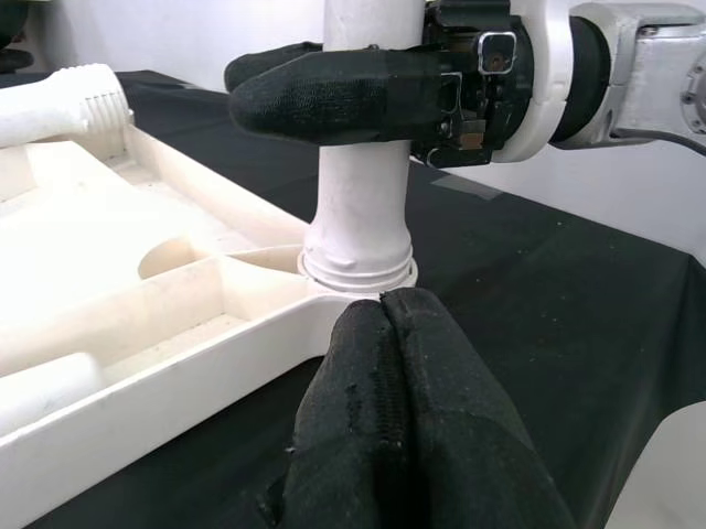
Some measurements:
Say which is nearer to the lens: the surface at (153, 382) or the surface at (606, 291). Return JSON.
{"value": "surface at (153, 382)"}
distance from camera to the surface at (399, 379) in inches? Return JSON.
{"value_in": 2.7}
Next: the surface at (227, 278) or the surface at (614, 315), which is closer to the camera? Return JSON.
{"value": "surface at (227, 278)"}
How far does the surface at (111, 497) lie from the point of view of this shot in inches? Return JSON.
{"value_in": 5.9}
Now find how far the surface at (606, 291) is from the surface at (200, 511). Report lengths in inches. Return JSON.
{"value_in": 10.8}
